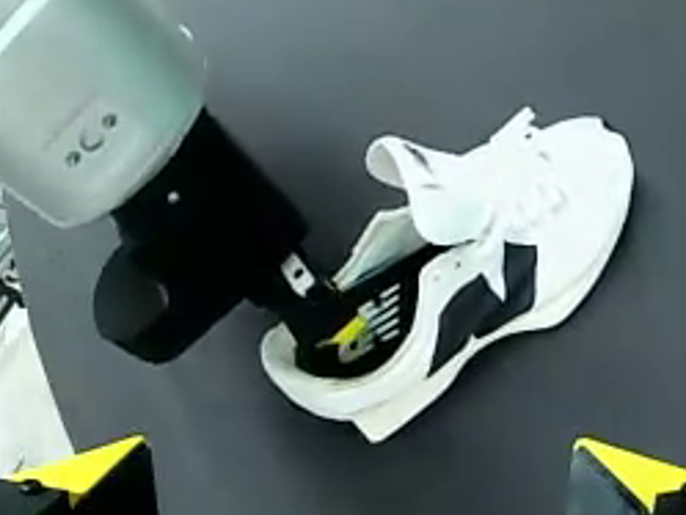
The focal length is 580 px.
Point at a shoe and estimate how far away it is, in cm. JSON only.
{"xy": [497, 249], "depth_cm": 34.2}
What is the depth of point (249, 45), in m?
0.658
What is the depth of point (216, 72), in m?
0.662
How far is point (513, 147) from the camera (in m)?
0.363
